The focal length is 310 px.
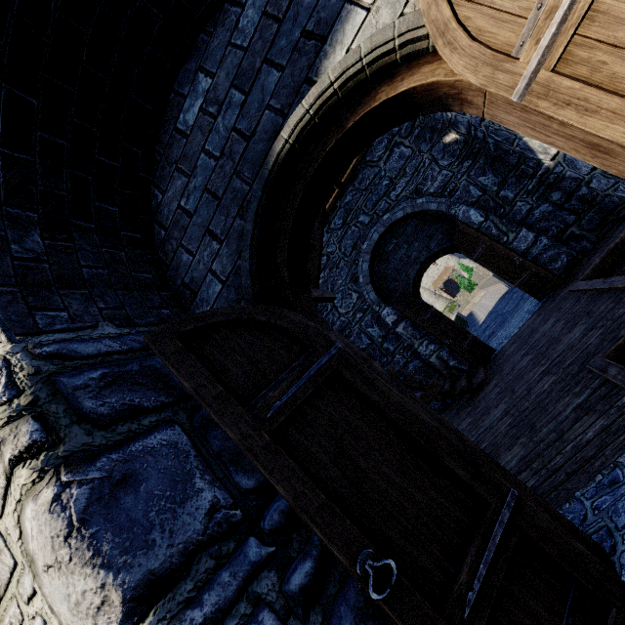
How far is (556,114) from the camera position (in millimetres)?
1412

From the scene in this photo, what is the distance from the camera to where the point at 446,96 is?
1.85 metres

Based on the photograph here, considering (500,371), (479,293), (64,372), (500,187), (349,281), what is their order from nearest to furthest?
(64,372)
(500,371)
(500,187)
(349,281)
(479,293)

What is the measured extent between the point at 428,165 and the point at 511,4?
7543 millimetres

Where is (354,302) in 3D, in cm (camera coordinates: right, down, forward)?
(121, -30, 911)

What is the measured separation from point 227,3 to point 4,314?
249cm

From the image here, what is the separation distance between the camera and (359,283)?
8945mm

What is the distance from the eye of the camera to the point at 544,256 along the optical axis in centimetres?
690

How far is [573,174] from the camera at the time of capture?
6.23m

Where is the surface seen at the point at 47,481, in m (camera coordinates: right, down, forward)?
(-0.97, 0.62, 1.14)

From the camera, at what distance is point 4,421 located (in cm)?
124

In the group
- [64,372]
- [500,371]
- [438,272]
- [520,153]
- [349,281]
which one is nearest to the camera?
[64,372]

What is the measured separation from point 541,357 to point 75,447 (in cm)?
563

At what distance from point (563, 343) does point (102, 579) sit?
541cm

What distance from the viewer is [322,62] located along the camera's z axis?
76.1 inches

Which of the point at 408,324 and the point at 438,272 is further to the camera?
the point at 438,272

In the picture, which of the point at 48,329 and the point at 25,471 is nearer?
the point at 25,471

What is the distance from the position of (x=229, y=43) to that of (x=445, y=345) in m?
7.44

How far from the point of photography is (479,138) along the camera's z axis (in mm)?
7195

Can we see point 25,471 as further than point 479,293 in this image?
No

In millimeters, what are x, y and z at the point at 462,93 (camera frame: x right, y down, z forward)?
(861, -1259, 1794)

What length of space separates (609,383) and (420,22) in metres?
3.22

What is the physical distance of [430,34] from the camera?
154 cm
